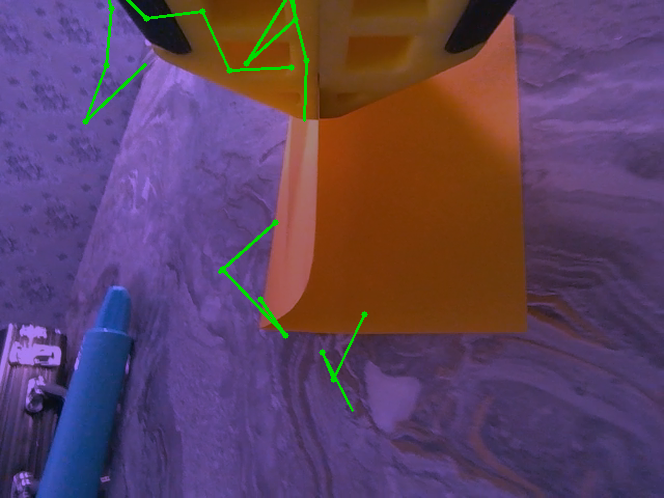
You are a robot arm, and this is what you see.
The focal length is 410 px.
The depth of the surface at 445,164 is 4 in.
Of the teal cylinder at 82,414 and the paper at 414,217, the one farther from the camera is the teal cylinder.
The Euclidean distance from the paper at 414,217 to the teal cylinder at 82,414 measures 11 in.
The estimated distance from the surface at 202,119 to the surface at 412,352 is 11 in.
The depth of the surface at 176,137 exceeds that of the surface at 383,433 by 10 in.
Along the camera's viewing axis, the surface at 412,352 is 5 in out.
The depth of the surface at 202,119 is 13 in.
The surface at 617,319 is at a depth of 3 in.
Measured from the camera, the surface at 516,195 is 4 in away.
